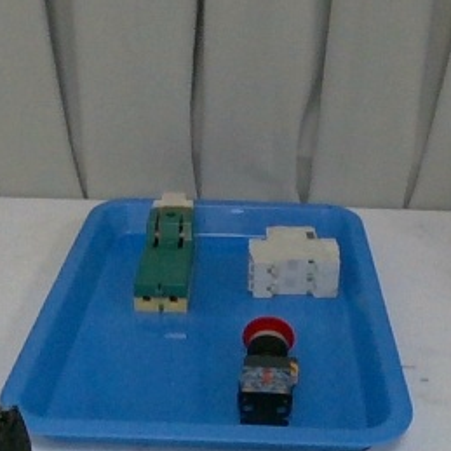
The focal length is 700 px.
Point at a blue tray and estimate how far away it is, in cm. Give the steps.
Location: (103, 373)
Edges: (38, 317), (390, 330)
Size in pixels = √((390 - 38)² + (330 - 317)²) = 352 px
Real size ≈ 26.1 cm
Distance = focal length × real size / size in pixels = 700 × 26.1 / 352 = 51.9 cm
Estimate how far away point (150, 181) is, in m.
0.738
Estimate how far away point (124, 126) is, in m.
0.701
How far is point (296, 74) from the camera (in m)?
0.664
